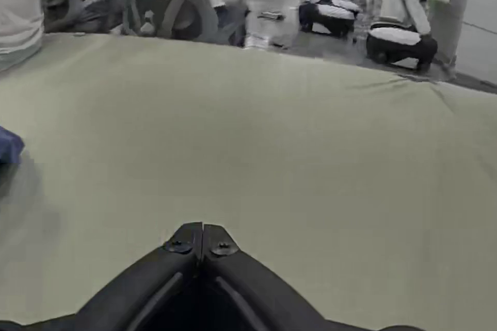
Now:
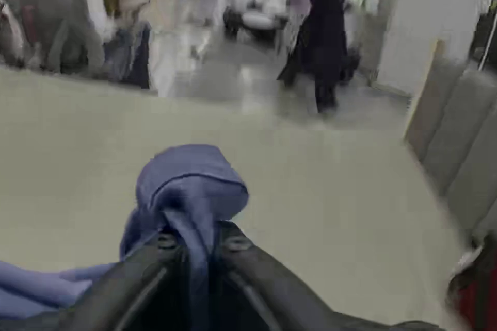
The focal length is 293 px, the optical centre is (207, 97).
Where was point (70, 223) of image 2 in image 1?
[257, 152]
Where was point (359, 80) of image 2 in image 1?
[436, 70]
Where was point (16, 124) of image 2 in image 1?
[150, 75]
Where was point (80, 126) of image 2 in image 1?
[224, 75]
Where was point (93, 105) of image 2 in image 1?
[227, 61]
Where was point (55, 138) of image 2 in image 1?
[201, 84]
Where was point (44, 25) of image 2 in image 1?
out of view
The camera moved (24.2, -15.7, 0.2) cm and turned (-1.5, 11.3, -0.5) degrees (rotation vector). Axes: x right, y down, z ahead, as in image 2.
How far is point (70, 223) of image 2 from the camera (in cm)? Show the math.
Match in image 1: (257, 152)
Lens distortion: too large to triangulate
Depth by eye: about 47.9 cm
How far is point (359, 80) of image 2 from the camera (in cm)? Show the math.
Match in image 1: (436, 70)
Lens distortion: too large to triangulate
Depth by eye: about 288.4 cm
